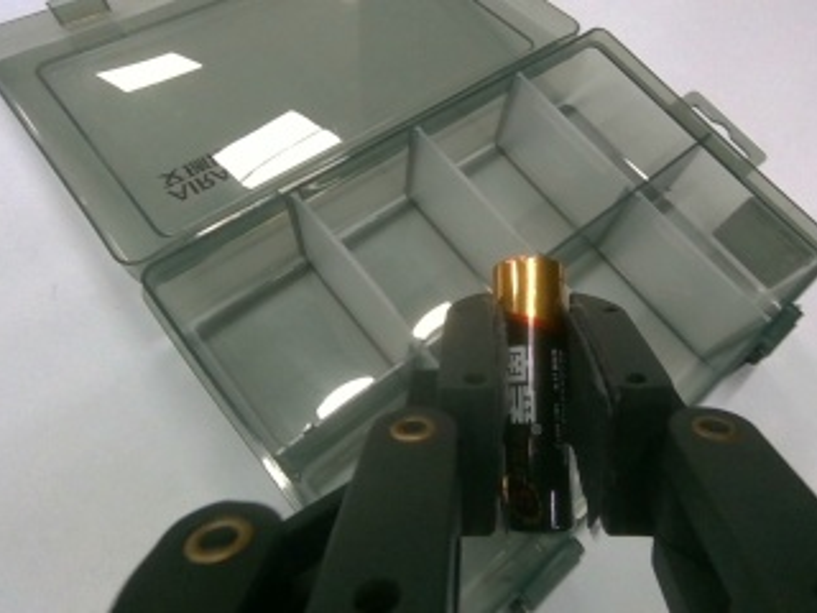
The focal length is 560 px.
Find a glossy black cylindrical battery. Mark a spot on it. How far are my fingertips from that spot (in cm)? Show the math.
Where the fingertips would meet: at (525, 343), depth: about 11.4 cm
Glossy black cylindrical battery: at (527, 277), depth: about 9.5 cm
Ahead = object depth - fingertip depth = 9.5 - 11.4 = -1.9 cm
Right of the fingertips: about -0.1 cm
Down from the fingertips: about -1.3 cm
Straight-line distance = sqrt(ahead^2 + right^2 + down^2) = sqrt((-1.9)^2 + (-0.1)^2 + (-1.3)^2) = 2.3 cm
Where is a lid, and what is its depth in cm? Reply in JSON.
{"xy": [185, 100], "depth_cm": 22.3}
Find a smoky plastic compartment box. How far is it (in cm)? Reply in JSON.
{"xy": [371, 208], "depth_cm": 21.7}
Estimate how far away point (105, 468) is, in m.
0.17
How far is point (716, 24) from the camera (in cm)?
30.6
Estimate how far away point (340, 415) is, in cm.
17.0
